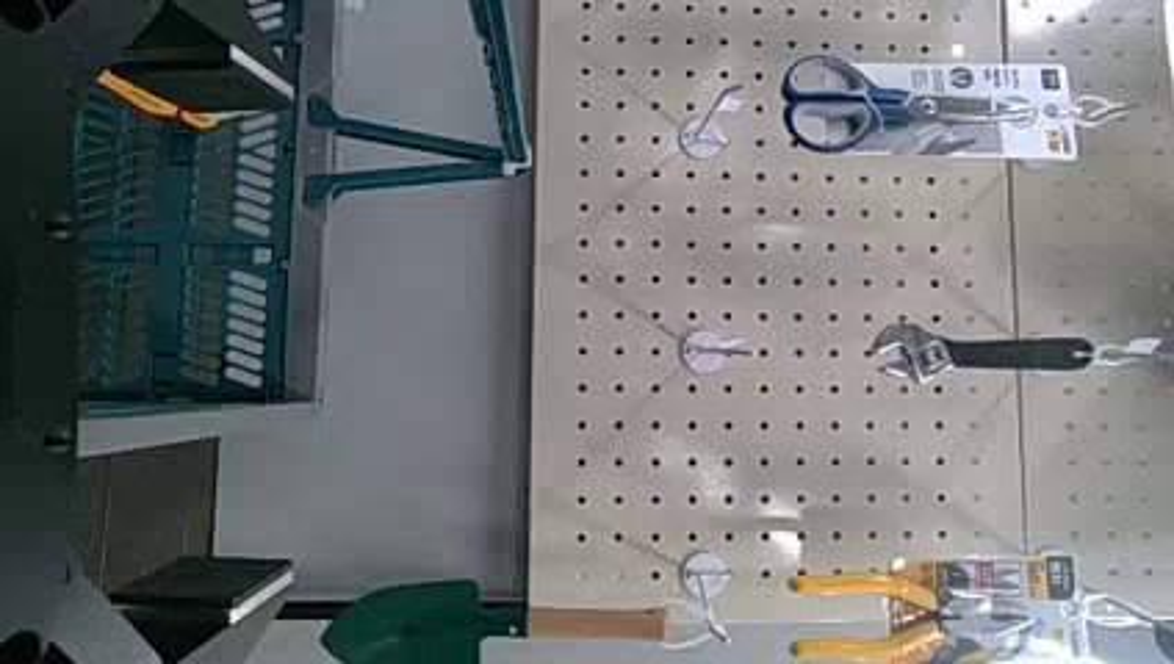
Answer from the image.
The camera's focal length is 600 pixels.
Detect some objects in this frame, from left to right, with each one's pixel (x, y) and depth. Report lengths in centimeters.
metal pegboard hook: [701, 139]; 49.1 cm
metal pegboard hook: [704, 576]; 46.5 cm
metal pegboard hook: [704, 349]; 47.7 cm
blue scissors: [832, 106]; 40.4 cm
yellow handled pliers: [923, 634]; 38.1 cm
metal pegboard hook: [1092, 112]; 50.4 cm
metal pegboard hook: [1142, 349]; 41.8 cm

